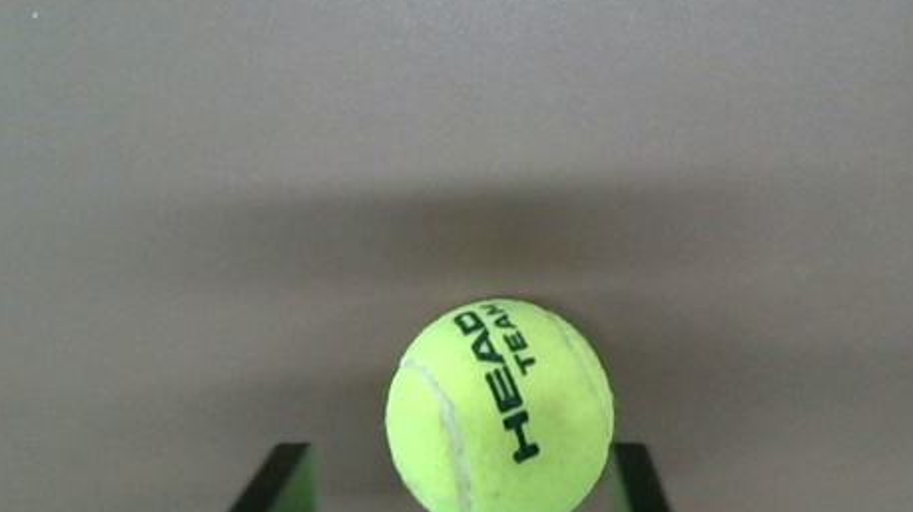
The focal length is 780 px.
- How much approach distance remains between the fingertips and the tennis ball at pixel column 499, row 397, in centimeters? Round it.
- Roughly 3 cm
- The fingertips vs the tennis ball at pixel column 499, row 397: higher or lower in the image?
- Lower
